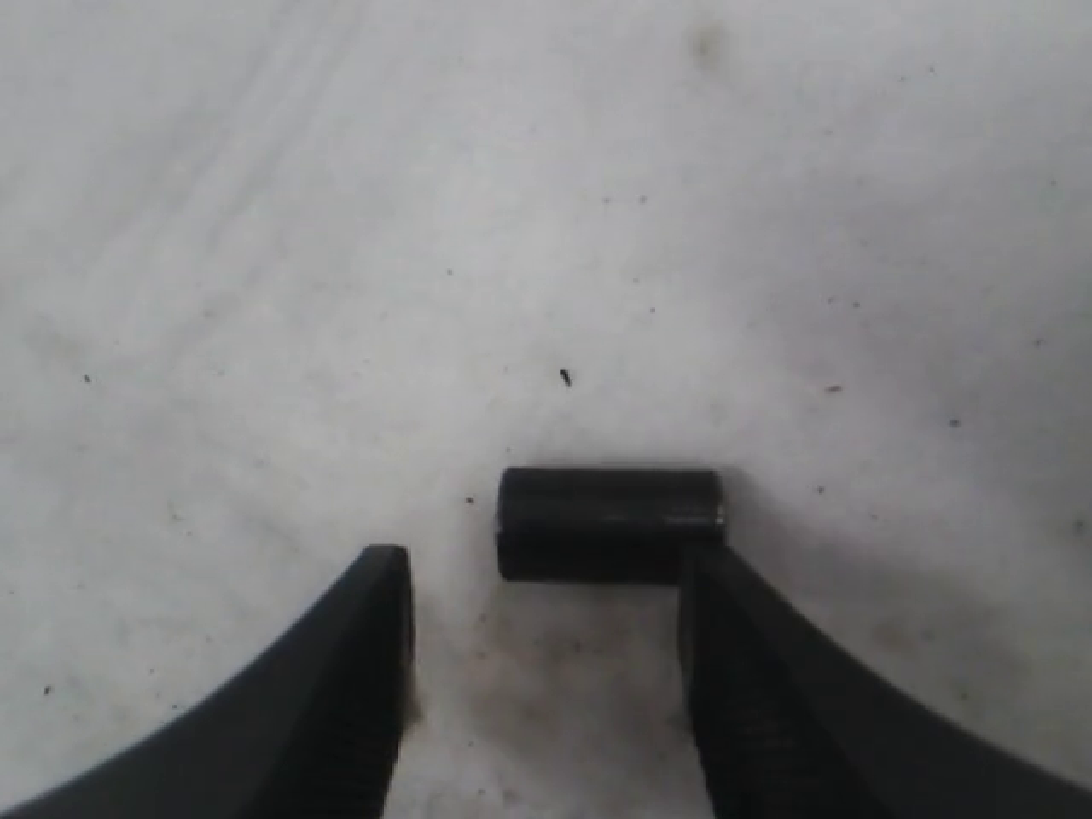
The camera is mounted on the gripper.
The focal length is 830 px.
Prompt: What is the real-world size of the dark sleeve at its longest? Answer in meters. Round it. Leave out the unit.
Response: 0.03

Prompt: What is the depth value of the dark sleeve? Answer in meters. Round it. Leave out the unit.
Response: 0.12

